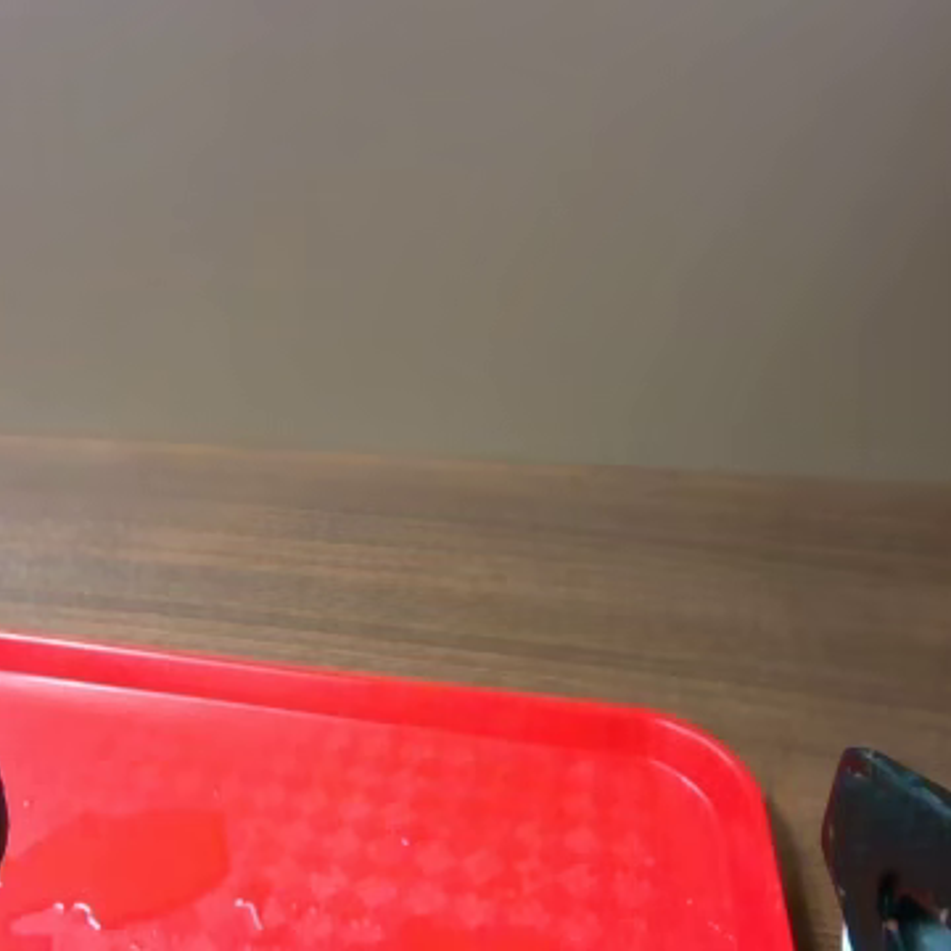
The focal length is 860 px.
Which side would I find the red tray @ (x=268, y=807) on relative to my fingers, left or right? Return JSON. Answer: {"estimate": "left"}
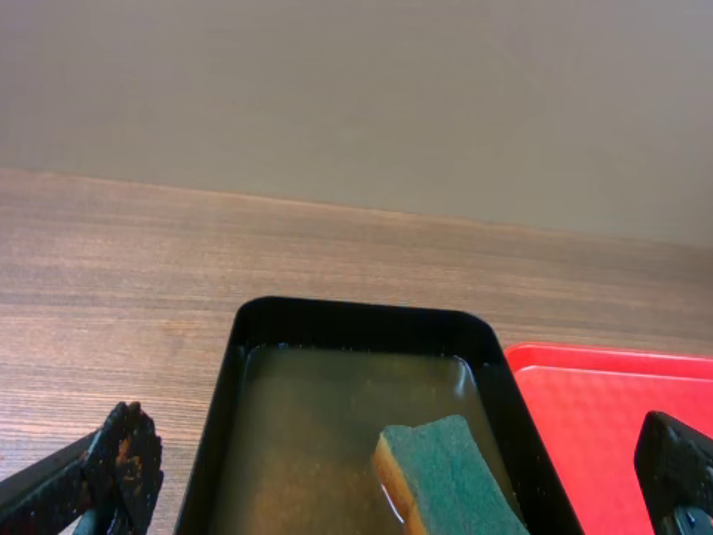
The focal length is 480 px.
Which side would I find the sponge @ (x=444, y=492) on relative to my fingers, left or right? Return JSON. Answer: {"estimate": "right"}
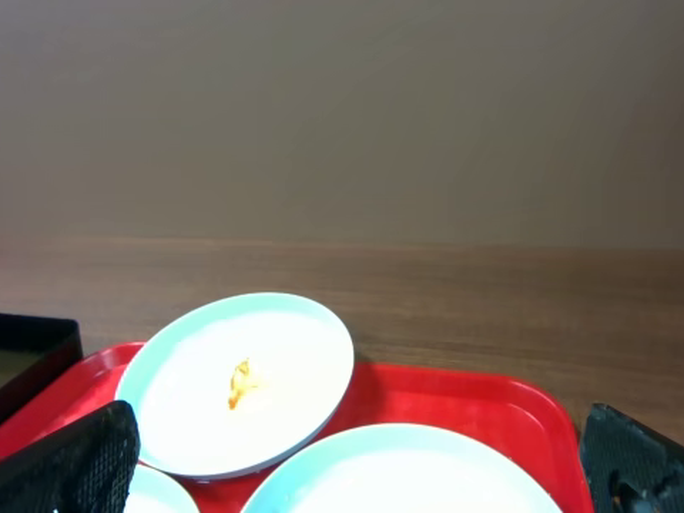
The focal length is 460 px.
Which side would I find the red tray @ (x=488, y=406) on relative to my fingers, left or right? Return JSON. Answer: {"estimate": "right"}
